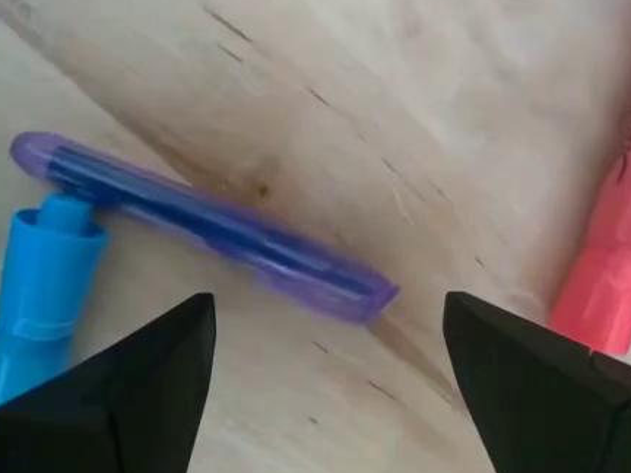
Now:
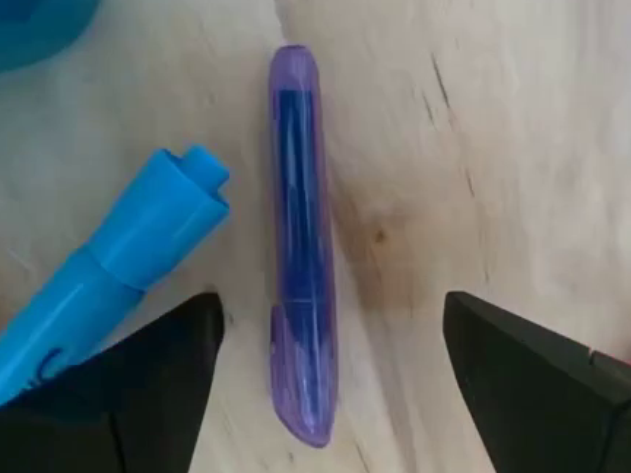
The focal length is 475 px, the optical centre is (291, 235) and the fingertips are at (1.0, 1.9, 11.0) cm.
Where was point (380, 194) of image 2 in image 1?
[240, 154]
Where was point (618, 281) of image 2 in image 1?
[529, 95]
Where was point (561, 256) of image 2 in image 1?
[455, 105]
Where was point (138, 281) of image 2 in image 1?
[54, 332]
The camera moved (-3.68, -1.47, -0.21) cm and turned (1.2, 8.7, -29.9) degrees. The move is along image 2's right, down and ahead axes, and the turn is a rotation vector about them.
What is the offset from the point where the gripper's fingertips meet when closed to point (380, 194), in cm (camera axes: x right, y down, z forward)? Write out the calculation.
Same point in image 1: (240, 154)
Lens distortion: small
Without the rotation = (240, 154) rotated by (-1.2, -8.7, 29.9) degrees = (215, 129)
Parallax in x = 215 - 380 = -165 px
Pixels from centre = 215 - 291 = -76 px
Depth = (focal length * move right - pixels from centre * move ahead) / parallax = (475 * (-3.68) - (-76) * (-0.21)) / (-165) = (-1748 - 15.96) / (-165) = -1763.96 / (-165) = 10.7 cm
Right of the camera = (x - centre x) * depth / focal length = (380 - 291) * 10.7 / 475 = 2.0 cm
Down from the camera = (y - centre y) * depth / focal length = (194 - 235) * 10.7 / 475 = -0.9 cm
Offset = (right, down, depth) - fingertips = (2.0, -0.9, 10.7) - (1.0, 1.9, 11.0) = (1.0, -2.8, -0.3) cm
Would closing now pinch that exact spot? no
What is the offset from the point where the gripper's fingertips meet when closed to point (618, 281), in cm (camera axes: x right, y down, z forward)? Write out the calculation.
Same point in image 1: (529, 95)
Lens distortion: small
Without the rotation = (529, 95) rotated by (-1.2, -8.7, 29.9) degrees = (479, 224)
Parallax in x = 479 - 618 = -139 px
Pixels from centre = 479 - 291 = 188 px
Depth = (focal length * move right - pixels from centre * move ahead) / parallax = (475 * (-3.68) - 188 * (-0.21)) / (-139) = (-1748 - (-39.48)) / (-139) = -1708.52 / (-139) = 12.3 cm
Right of the camera = (x - centre x) * depth / focal length = (618 - 291) * 12.3 / 475 = 8.5 cm
Down from the camera = (y - centre y) * depth / focal length = (281 - 235) * 12.3 / 475 = 1.2 cm
Offset = (right, down, depth) - fingertips = (8.5, 1.2, 12.3) - (1.0, 1.9, 11.0) = (7.5, -0.7, 1.3) cm
Would closing now pinch that exact spot? no
